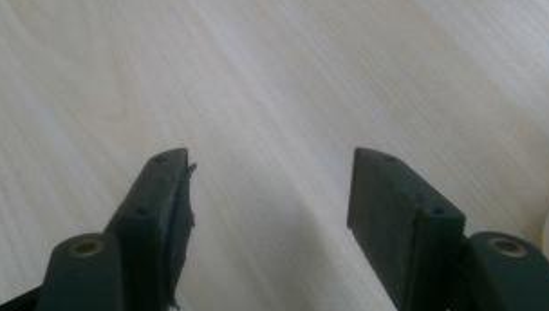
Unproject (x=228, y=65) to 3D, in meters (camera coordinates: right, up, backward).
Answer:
(-0.018, 0.035, -0.151)

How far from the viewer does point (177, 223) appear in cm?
8.3

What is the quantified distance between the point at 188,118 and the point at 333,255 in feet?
0.227

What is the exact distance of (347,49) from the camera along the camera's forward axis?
159 mm

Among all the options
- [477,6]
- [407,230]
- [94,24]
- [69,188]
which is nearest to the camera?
[407,230]

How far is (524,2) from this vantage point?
0.177 meters

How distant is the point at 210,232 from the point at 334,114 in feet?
0.205

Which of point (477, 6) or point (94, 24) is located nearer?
point (94, 24)

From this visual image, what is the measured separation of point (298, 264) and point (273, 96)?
6.1cm

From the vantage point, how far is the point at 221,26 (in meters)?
0.156

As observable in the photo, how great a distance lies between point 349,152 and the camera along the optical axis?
144 millimetres

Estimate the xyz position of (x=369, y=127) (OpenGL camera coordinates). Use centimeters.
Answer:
(3.4, 1.0, -14.8)

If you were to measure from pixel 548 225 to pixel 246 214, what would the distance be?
0.103m

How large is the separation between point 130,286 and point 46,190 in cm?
7.9

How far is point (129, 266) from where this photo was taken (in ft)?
0.225

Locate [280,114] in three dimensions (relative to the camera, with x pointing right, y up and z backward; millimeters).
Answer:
(2, 15, -146)

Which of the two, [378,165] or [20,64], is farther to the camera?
[20,64]

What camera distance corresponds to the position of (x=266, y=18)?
0.160 m

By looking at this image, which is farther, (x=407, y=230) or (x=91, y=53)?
(x=91, y=53)

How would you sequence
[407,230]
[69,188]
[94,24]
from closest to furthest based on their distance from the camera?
[407,230], [69,188], [94,24]

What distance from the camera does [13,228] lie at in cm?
12.2

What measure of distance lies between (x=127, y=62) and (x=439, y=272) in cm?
12.6

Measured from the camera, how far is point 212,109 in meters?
0.144
